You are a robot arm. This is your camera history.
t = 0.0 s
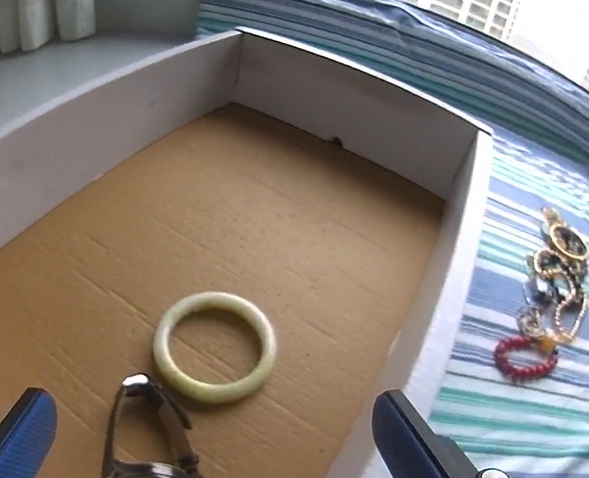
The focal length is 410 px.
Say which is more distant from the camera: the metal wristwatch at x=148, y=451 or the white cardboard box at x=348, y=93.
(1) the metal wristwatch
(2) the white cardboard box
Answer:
2
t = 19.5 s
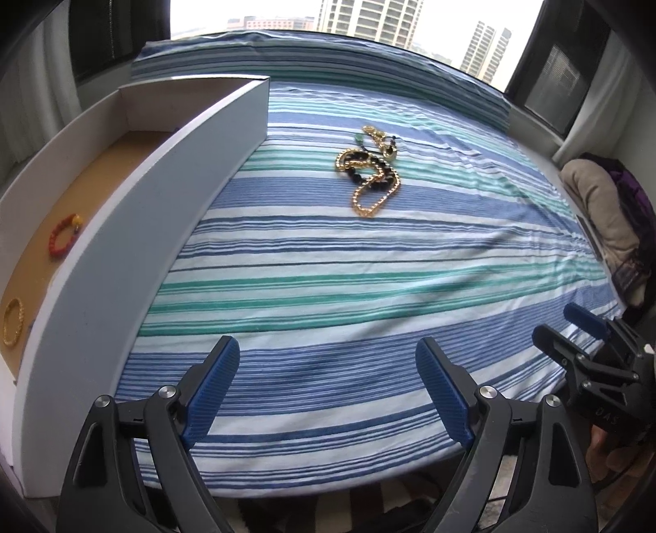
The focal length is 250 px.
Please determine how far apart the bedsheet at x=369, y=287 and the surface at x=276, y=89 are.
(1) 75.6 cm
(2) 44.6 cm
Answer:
2
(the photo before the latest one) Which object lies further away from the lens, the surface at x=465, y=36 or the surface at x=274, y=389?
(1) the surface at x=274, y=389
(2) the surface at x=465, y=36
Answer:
2
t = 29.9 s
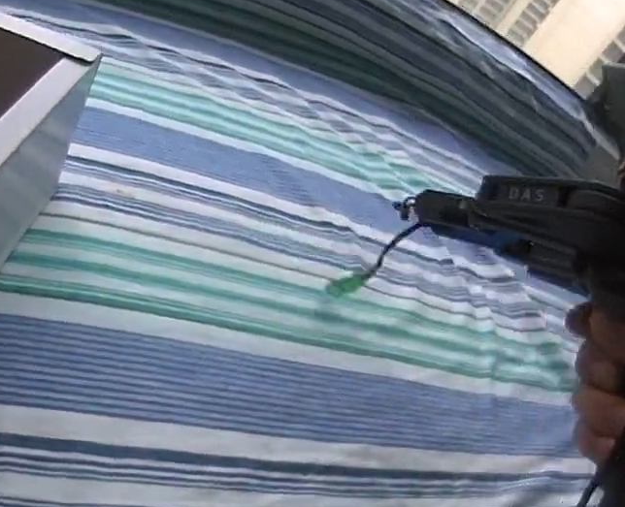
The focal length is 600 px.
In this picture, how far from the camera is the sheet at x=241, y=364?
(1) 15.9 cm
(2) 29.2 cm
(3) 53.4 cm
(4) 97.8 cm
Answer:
2
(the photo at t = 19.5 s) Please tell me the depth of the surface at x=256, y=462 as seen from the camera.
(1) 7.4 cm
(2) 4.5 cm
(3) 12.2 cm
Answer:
3
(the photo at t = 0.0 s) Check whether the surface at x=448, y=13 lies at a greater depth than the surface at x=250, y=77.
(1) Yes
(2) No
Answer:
1
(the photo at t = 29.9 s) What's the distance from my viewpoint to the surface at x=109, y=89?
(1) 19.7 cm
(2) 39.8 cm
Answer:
2
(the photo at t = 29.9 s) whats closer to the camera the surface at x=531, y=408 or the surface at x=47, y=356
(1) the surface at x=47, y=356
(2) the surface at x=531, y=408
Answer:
1
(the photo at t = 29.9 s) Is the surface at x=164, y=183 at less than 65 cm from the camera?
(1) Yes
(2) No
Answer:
1
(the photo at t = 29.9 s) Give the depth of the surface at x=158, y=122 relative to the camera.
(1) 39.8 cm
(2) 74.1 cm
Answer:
1
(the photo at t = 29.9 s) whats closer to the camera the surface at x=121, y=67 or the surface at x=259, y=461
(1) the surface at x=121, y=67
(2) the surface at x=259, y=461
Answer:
2
